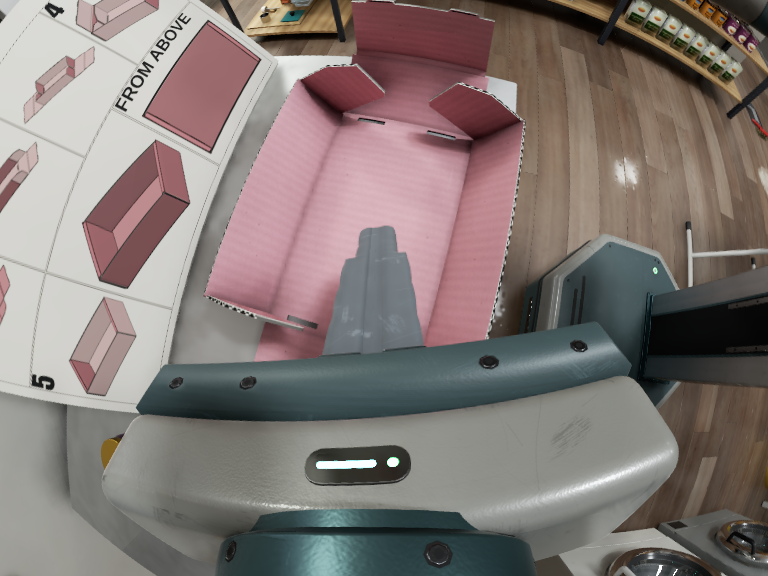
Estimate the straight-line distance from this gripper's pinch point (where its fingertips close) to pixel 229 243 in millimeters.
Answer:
122

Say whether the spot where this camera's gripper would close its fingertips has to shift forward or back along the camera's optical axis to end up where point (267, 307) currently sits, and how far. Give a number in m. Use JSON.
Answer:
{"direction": "forward", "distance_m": 0.063}

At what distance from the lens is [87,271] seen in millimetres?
198

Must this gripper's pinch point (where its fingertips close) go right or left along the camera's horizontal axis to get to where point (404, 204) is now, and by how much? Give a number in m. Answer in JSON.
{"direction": "right", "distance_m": 0.021}

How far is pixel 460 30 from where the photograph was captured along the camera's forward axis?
0.699 ft

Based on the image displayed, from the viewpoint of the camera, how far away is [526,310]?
0.95 m

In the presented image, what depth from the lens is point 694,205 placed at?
1.03 m

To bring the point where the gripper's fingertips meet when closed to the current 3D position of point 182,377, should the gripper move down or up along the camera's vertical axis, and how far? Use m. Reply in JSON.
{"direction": "down", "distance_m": 0.053}

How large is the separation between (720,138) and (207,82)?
2.46 m

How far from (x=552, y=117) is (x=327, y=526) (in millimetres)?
1517

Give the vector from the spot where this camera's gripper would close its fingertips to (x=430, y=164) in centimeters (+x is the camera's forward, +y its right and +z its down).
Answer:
(7.8, 4.5, -8.5)

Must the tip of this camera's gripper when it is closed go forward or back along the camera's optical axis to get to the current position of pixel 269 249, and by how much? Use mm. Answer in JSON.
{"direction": "forward", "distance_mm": 58}

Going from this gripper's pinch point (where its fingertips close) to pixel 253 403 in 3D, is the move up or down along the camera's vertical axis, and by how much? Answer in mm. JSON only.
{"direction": "down", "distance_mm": 54}

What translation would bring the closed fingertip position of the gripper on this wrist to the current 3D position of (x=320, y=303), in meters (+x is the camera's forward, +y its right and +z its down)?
(0.063, -0.050, 0.040)

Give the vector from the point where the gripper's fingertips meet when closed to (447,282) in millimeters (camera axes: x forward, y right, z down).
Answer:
(51, 53, 23)

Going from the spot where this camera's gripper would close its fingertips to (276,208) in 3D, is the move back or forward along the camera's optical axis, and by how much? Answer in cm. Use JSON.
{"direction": "forward", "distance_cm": 5.7}

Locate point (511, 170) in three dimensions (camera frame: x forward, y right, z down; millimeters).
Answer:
(231, 99, -91)

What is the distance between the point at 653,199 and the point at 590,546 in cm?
140.5

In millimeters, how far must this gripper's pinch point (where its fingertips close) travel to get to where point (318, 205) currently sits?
107

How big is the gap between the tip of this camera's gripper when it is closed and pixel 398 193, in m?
0.10
